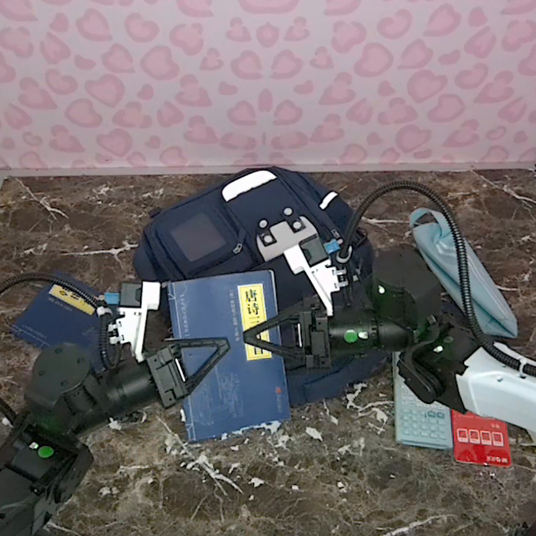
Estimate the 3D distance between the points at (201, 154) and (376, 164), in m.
0.376
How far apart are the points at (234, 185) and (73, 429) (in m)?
0.608
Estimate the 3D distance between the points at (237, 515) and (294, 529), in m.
0.079
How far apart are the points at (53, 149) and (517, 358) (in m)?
0.966
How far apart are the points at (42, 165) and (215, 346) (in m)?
0.736
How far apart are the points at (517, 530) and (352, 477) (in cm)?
22.0
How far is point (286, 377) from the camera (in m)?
0.717
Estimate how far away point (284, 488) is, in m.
0.836
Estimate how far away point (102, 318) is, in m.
0.663
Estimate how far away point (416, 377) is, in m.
0.627
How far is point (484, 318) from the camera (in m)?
0.968
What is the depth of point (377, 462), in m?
0.856
